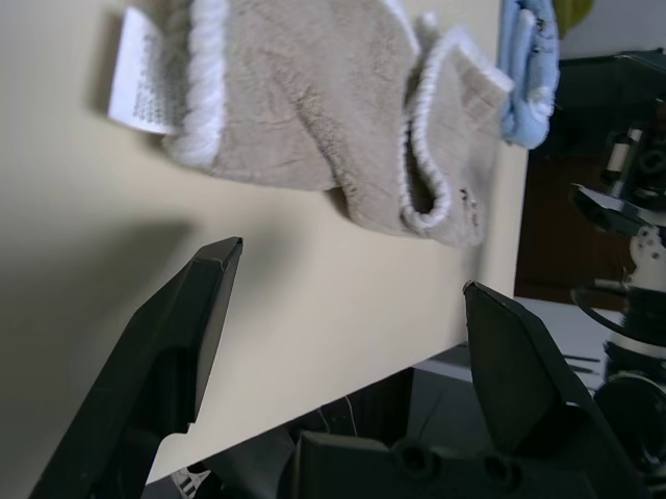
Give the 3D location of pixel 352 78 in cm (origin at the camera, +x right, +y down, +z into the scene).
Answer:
(0.9, -8.1, 19.1)

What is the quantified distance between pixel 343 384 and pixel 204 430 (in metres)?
0.106

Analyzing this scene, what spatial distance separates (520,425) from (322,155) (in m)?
0.133

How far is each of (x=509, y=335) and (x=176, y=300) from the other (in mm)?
78

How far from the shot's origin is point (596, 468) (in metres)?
0.074

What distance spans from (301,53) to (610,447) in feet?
0.520

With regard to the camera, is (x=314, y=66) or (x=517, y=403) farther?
(x=314, y=66)

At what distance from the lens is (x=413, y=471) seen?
0.060 metres

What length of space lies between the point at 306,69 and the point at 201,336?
0.414ft

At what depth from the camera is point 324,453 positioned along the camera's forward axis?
0.197 feet

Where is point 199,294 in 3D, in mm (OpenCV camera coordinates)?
(-29, 9, 89)

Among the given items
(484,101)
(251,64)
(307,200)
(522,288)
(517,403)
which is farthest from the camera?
(522,288)

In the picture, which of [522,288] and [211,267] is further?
[522,288]

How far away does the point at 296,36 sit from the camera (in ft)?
0.527

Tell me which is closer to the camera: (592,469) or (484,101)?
(592,469)

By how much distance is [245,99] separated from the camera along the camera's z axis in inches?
5.72

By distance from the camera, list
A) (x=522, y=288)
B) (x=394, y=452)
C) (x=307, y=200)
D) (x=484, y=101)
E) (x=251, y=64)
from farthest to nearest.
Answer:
(x=522, y=288)
(x=484, y=101)
(x=307, y=200)
(x=251, y=64)
(x=394, y=452)

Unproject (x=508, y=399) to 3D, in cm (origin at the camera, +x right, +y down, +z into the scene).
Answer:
(4.2, 3.5, 9.7)

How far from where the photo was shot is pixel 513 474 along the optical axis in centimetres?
6.2

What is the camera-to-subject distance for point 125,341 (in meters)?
0.075

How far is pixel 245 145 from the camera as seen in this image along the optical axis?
14.6 centimetres

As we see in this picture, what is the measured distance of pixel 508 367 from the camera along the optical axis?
0.099 metres

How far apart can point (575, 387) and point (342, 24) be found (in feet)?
0.556
